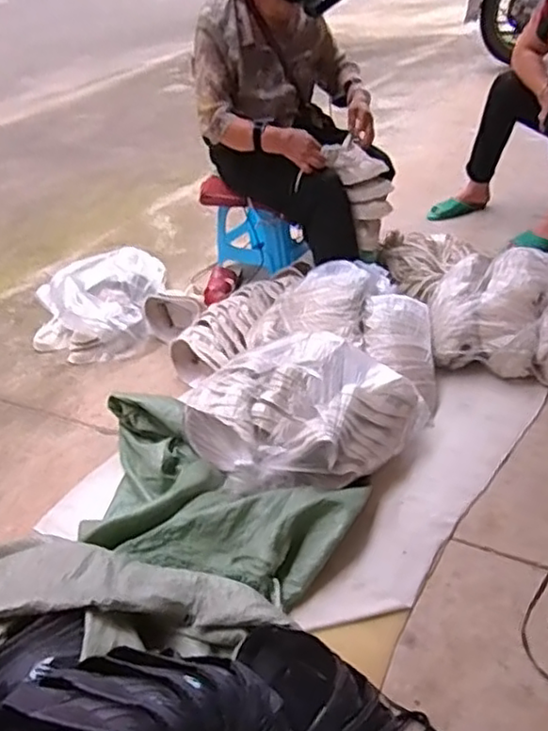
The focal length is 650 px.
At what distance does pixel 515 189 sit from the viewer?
2.719 meters

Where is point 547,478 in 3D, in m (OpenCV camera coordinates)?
(0.596, 0.246, 1.378)

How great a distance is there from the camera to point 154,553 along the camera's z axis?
1.181 m

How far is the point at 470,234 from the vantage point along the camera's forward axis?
103.42 inches

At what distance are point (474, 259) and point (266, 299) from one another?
59.9 cm

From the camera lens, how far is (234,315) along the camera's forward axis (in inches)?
71.19

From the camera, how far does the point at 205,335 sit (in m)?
1.740

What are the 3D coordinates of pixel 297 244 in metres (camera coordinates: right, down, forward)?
(0.076, -0.387, 2.194)

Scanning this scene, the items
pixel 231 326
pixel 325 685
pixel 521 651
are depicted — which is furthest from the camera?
pixel 231 326

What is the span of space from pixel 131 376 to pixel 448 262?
0.998m

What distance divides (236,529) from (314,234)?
1.019 m

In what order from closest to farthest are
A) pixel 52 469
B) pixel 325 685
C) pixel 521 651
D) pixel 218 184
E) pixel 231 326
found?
pixel 325 685 → pixel 521 651 → pixel 52 469 → pixel 231 326 → pixel 218 184

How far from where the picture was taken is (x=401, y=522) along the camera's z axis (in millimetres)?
1273

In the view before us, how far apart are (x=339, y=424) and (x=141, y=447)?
1.645 feet

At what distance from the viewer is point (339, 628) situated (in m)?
1.062

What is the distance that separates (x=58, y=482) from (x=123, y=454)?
0.524 feet

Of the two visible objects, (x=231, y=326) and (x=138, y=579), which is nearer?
(x=138, y=579)

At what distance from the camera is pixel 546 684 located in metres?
0.955

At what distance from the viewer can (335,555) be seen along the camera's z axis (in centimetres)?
121.8

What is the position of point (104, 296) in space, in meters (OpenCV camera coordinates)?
(-0.498, -0.195, 1.959)

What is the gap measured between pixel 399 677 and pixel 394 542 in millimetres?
293

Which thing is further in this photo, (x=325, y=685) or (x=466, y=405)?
(x=466, y=405)
